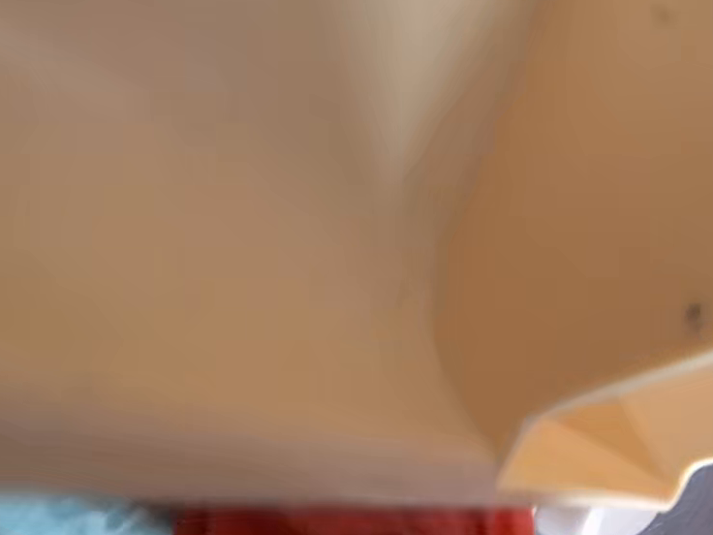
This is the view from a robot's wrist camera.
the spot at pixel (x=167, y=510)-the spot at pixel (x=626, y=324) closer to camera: The spot at pixel (x=626, y=324)
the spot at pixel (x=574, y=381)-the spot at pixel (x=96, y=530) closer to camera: The spot at pixel (x=574, y=381)
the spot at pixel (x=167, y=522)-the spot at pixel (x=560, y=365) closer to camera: The spot at pixel (x=560, y=365)
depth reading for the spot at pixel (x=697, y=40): 6 cm
